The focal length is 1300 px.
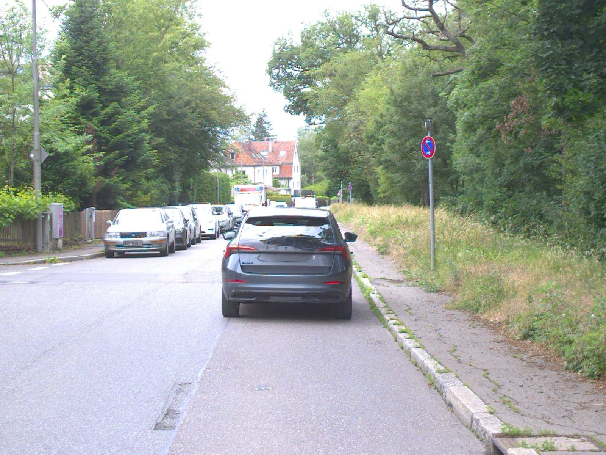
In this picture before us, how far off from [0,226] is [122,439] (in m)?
25.1

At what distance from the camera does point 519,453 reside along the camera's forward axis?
7.75m

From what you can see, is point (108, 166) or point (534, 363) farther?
point (108, 166)

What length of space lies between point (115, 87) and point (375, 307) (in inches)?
1346

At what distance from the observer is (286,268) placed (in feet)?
52.6

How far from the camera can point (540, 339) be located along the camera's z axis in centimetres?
1370

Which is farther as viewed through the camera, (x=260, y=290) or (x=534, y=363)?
(x=260, y=290)

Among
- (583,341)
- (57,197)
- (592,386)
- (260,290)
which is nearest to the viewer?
(592,386)

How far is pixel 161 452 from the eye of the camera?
8.06 m

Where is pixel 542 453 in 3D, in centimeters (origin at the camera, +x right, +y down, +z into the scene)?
(139, 130, 759)

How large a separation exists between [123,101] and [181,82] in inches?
523

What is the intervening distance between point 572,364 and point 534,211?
108 feet

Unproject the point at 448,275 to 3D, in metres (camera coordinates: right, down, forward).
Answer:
(2.52, 0.81, 22.48)

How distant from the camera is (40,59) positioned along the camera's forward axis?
128 ft

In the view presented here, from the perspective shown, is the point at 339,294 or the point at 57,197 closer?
the point at 339,294

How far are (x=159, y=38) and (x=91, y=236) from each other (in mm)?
23648

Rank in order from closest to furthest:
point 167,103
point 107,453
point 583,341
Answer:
1. point 107,453
2. point 583,341
3. point 167,103

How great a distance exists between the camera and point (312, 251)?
52.6ft

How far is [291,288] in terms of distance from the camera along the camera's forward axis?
15.9 metres

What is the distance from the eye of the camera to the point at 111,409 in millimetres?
9679

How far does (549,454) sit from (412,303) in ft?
38.5

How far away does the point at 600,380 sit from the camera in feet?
35.1

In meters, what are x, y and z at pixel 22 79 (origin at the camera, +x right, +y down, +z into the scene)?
(-7.97, -4.17, 36.69)
